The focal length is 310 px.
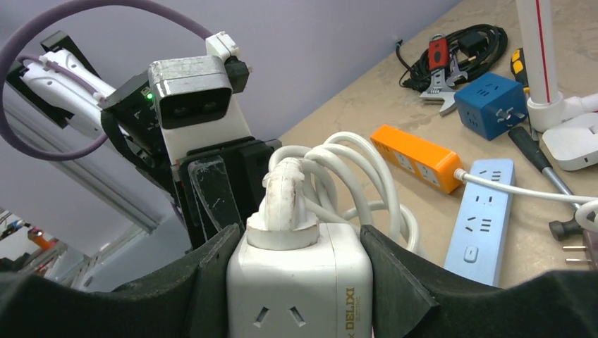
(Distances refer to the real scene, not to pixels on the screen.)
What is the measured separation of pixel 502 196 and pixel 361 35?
0.559 meters

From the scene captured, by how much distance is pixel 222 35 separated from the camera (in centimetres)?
19.5

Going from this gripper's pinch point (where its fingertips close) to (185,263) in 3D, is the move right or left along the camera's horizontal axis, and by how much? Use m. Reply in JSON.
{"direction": "left", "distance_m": 0.033}

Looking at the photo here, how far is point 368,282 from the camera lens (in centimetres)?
10.9

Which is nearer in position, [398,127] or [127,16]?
[398,127]

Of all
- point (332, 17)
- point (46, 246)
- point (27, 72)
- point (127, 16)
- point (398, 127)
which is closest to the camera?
point (27, 72)

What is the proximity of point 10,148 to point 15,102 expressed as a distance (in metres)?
0.125

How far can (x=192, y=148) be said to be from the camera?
0.204 m

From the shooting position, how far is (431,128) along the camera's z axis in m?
0.494

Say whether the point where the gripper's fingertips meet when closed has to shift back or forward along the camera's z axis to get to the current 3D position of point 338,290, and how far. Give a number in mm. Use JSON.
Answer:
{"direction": "back", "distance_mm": 40}

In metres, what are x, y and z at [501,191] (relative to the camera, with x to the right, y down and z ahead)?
(0.211, 0.020, 0.325)

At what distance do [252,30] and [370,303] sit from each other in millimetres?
677

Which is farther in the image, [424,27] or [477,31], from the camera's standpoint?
[424,27]

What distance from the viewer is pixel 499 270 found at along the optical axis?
0.283m

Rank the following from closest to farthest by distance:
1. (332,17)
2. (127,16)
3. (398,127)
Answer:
(398,127)
(127,16)
(332,17)

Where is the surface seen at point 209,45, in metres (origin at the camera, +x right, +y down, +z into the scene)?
(-0.058, -0.078, 0.186)

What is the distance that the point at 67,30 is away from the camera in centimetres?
57.0

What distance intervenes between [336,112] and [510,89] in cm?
37.7

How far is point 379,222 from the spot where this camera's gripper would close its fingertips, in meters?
0.252

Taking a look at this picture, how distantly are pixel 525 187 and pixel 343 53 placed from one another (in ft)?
1.748

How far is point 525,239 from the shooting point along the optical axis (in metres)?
0.307

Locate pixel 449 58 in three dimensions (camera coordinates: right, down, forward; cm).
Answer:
(27.5, -21.8, 57.6)

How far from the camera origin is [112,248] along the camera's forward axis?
0.850 metres

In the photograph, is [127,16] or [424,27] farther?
[424,27]

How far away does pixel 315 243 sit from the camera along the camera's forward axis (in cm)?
12.5

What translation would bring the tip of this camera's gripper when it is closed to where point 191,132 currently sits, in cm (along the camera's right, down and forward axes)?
(-7.2, -5.2, 5.0)

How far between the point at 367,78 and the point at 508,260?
21.36 inches
